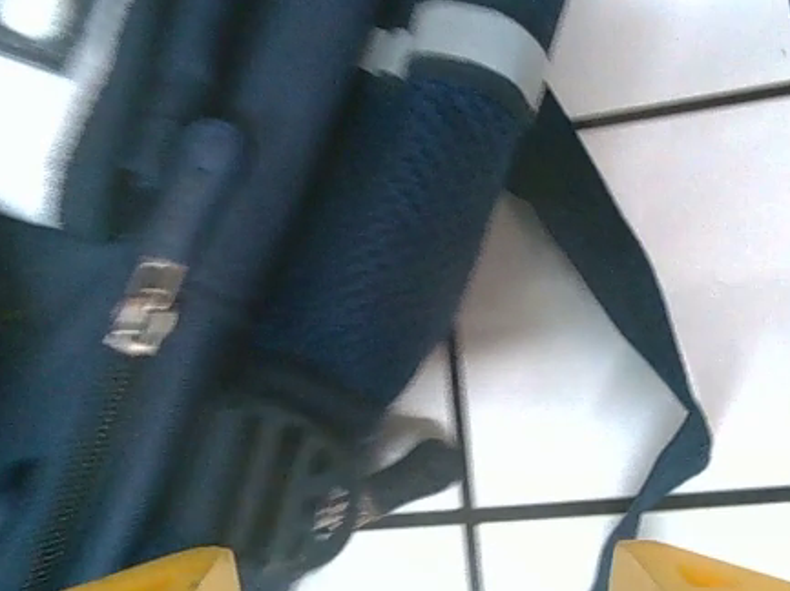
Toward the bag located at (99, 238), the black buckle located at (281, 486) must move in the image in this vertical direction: up.
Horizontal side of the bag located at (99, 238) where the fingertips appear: right
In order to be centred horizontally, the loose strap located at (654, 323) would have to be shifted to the left.
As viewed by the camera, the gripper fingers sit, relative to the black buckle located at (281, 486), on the right.
